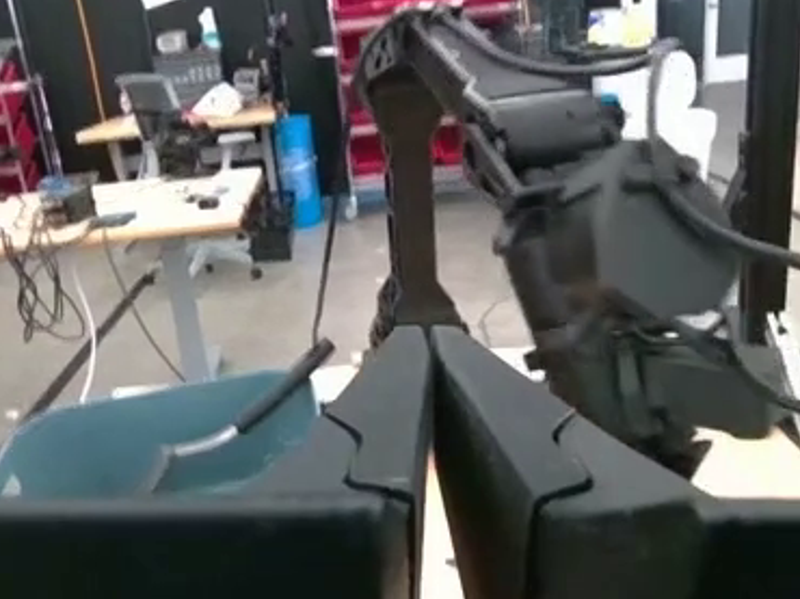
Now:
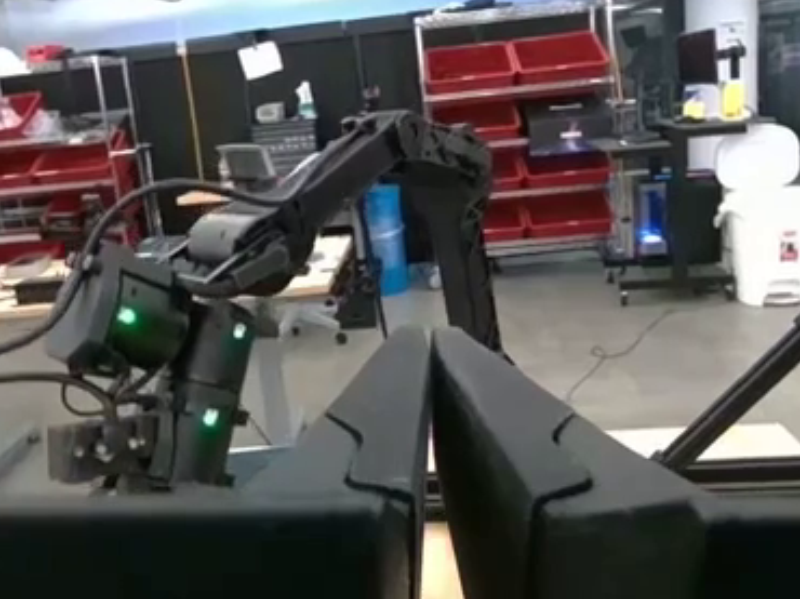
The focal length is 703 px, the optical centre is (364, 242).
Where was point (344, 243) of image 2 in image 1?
[255, 176]
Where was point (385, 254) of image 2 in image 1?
[298, 186]
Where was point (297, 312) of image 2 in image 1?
[209, 249]
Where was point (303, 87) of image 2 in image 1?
[206, 14]
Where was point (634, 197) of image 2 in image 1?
hidden
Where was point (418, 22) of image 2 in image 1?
out of view
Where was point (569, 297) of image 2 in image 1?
[481, 224]
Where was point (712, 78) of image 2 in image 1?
[615, 4]
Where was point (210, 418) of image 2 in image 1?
moved
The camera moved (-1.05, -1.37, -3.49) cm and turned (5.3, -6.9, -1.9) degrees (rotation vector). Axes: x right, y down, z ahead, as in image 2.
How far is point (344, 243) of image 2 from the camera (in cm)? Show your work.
In image 1: (255, 176)
Lens distortion: small
Corrected for the turn = (255, 176) rotated by (-5.3, 6.9, 1.9) degrees = (342, 240)
Shift in y = 240 − 243 = -3 px, too small to triangulate
Depth ≈ 250.7 cm
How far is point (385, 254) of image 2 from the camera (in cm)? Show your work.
In image 1: (298, 186)
Lens distortion: small
Corrected for the turn = (298, 186) rotated by (-5.3, 6.9, 1.9) degrees = (384, 251)
Shift in y = 251 − 254 = -3 px, too small to triangulate
Depth ≈ 430.4 cm
